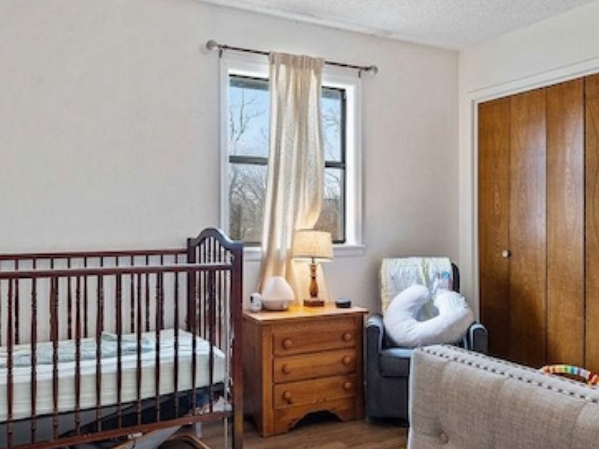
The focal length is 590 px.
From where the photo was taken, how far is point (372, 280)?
4024 millimetres

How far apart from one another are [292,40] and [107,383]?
2.33m

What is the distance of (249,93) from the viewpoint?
147 inches

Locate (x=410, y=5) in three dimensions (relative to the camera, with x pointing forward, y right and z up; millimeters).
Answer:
(3479, 663, 1298)

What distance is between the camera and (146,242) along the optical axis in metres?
3.35

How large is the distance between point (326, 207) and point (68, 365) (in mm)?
1946

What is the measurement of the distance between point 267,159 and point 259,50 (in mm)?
669

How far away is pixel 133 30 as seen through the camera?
131 inches

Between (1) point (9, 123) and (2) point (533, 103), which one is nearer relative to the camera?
(1) point (9, 123)

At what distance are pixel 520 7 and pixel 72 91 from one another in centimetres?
259

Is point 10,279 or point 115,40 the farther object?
point 115,40

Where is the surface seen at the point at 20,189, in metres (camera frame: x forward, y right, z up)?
(3.08, -1.40, 0.18)

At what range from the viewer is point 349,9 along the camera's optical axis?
3.55 metres

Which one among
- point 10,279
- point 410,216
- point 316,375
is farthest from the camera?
point 410,216

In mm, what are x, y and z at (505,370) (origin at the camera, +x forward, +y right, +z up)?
(1212, 430, -304)

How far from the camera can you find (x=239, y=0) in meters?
3.45

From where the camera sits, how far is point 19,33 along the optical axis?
3.08 metres

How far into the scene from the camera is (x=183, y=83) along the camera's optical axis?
345 cm

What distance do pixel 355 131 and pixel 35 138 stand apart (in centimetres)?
193

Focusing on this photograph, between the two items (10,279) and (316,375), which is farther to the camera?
(316,375)

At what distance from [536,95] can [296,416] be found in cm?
250

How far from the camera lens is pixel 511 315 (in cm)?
393

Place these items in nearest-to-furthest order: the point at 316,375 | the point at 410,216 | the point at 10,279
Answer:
the point at 10,279
the point at 316,375
the point at 410,216
